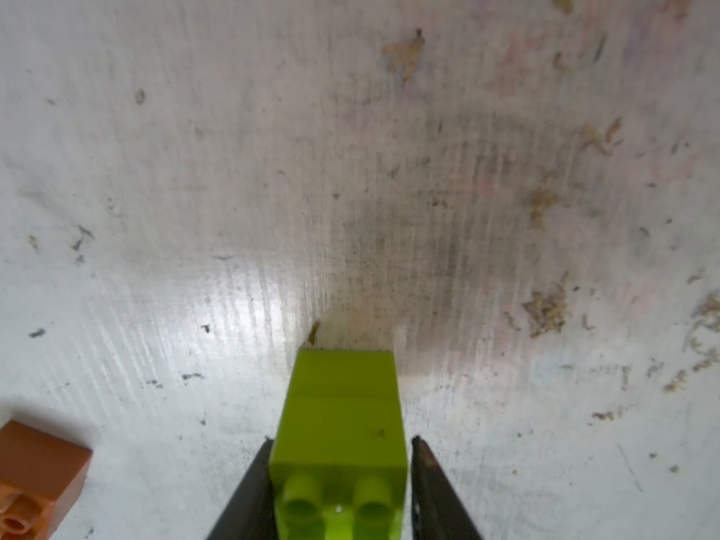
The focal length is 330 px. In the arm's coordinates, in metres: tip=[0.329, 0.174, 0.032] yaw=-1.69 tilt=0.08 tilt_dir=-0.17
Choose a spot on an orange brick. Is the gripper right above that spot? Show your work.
Orange brick: pixel (23, 477)
Going straight down, the gripper lands at: (349, 462)
Offset right in the image ≈ -0.113 m
Offset up in the image ≈ -0.022 m
Image right, in the arm's axes = (cos(yaw), sin(yaw)) = (cos(-1.69), sin(-1.69)) = (-0.119, -0.993)
Image up, in the arm's axes = (-sin(yaw), cos(yaw)) = (0.993, -0.119)
Move = offset right × image right + offset up × image up = -0.113 × (-0.119, -0.993) + (-0.022) × (0.993, -0.119) = (-0.008, 0.115) m
New position = tip + move = (0.329, 0.174) + (-0.008, 0.115) = (0.321, 0.289) m
Distance to move = √((-0.008)² + 0.115²) = 0.115 m
Lined up (within 0.02 m)? 0.115 ≥ 0.02, so no
